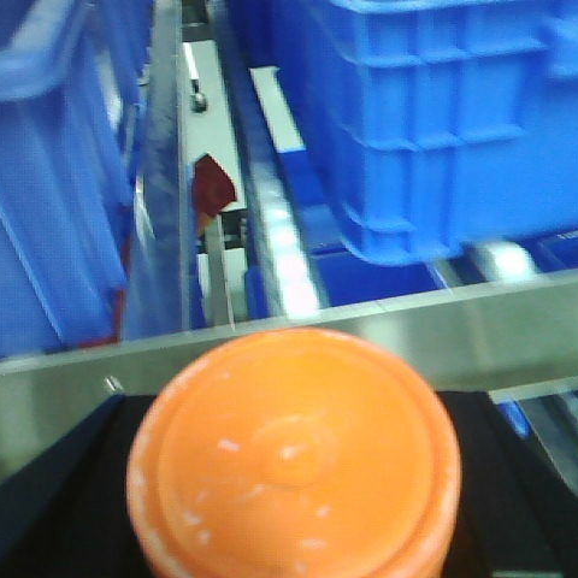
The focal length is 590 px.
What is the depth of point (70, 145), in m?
0.306
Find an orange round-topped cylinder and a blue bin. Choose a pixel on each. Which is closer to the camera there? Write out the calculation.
Orange round-topped cylinder: at (296, 454), depth ≈ 8.4 cm
Blue bin: at (460, 123), depth ≈ 33.9 cm
Comparison: 8.4 < 33.9
Answer: orange round-topped cylinder
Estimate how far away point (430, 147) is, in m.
0.345
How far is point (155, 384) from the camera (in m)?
0.306
